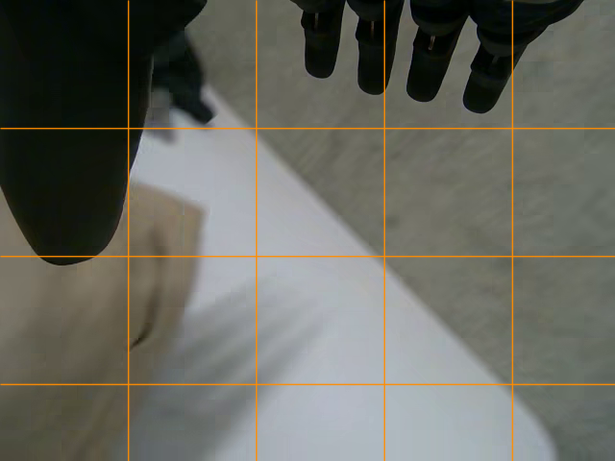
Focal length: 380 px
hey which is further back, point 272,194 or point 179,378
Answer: point 272,194
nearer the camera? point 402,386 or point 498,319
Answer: point 402,386
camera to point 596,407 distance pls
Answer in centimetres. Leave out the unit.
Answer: 60.2
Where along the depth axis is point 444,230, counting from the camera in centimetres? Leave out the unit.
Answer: 66.0
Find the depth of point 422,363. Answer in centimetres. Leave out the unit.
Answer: 53.3
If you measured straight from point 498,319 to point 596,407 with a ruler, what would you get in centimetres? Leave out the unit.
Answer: 19.4
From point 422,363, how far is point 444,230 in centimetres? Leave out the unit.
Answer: 23.8
